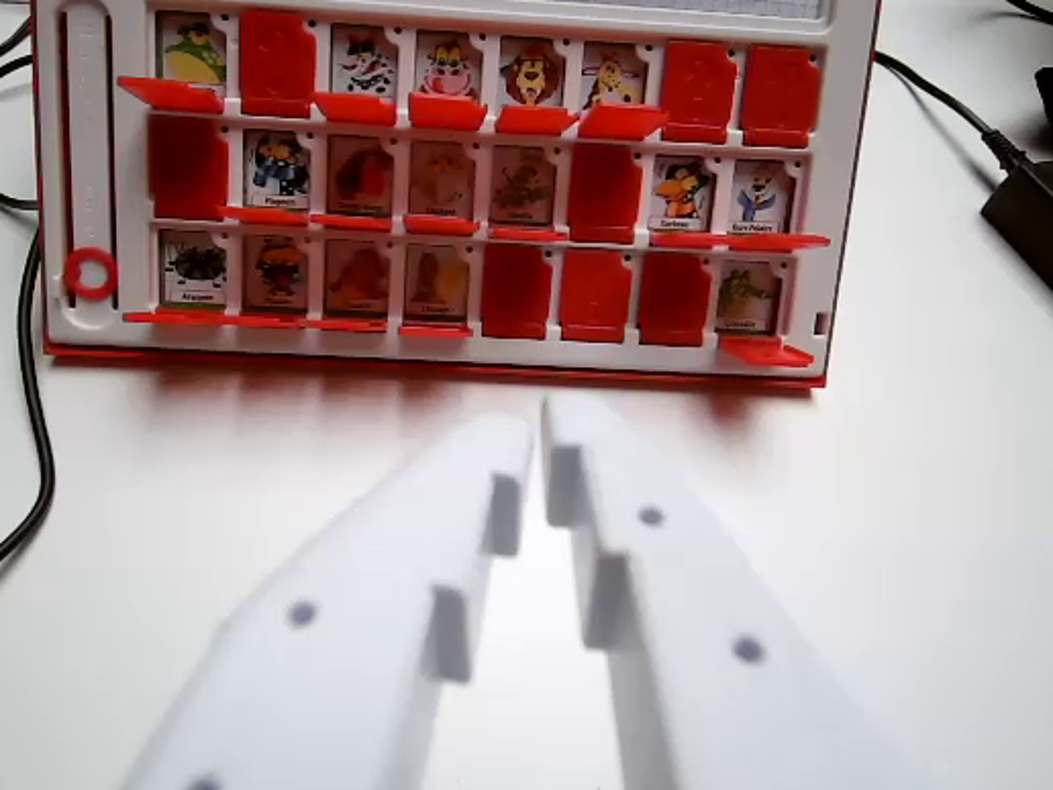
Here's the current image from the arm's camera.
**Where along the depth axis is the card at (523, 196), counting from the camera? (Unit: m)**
Close to 0.274 metres.

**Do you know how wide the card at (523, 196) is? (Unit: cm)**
2.4 centimetres

